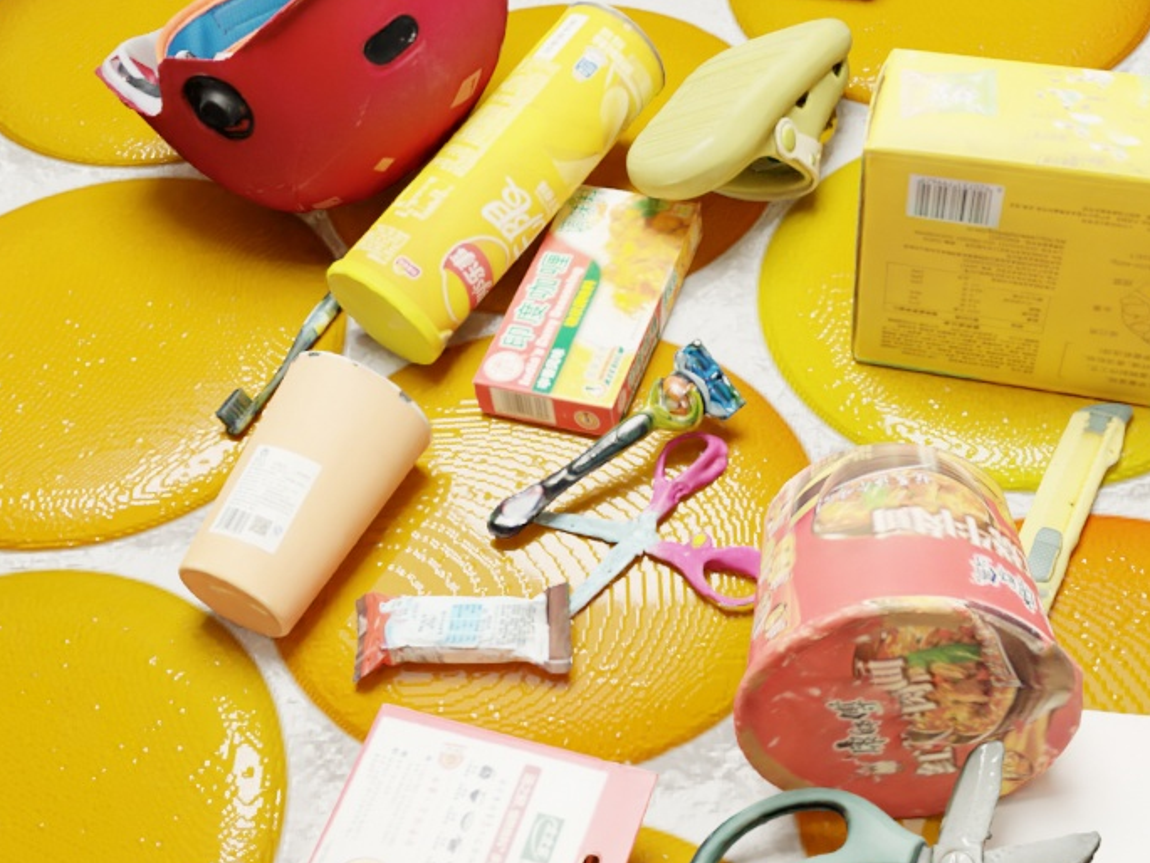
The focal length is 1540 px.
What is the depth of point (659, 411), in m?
0.741
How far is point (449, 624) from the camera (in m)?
0.698
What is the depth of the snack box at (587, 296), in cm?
82.6
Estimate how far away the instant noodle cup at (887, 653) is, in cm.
64.5
